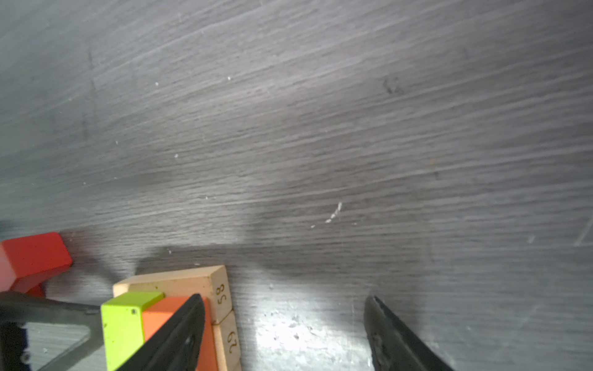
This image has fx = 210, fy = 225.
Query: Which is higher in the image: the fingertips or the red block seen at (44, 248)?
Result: the red block seen at (44, 248)
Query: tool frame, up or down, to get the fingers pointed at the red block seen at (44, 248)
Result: down
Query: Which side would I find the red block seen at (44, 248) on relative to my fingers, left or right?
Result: left
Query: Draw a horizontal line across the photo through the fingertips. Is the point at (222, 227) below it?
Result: no
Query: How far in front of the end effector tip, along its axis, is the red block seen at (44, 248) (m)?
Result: 0.063 metres
